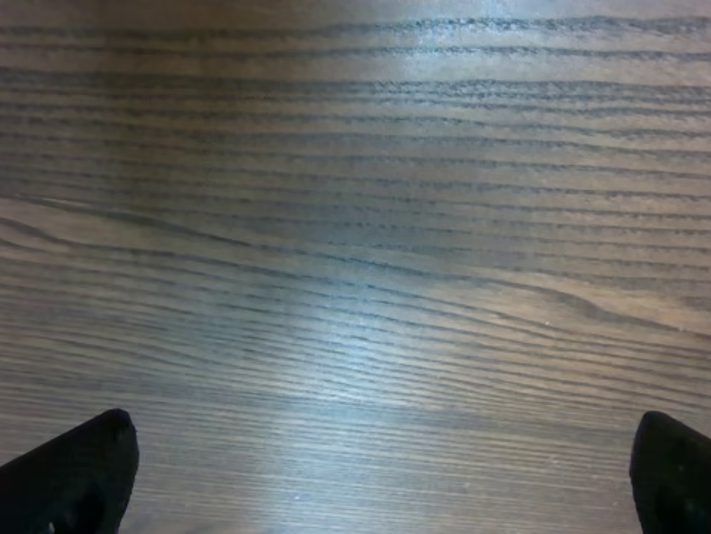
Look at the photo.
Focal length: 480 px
Q1. quick q: the spot at pixel x=131, y=378 under 40 centimetres from the cam? Write 1 for yes and 0 for no.
A1. 1

Q2. depth from camera for the spot at pixel x=476, y=469
A2. Roughly 22.7 centimetres

Q3. Determine whether the spot at pixel x=111, y=94 is positioned farther from the camera than the spot at pixel x=369, y=485. Write 1 for yes and 0 for no.
A3. 0

Q4. Need to know the nearer one: the spot at pixel x=609, y=162 or the spot at pixel x=280, y=491.
A4. The spot at pixel x=609, y=162

Q5. Tell me how far into the scene the spot at pixel x=31, y=132 sits, measured from the camera.
A5. Roughly 15.1 centimetres

